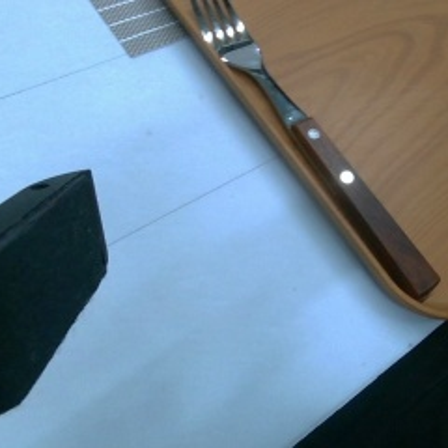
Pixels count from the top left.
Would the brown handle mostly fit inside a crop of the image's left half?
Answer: no
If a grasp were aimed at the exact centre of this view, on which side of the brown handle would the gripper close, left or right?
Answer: left
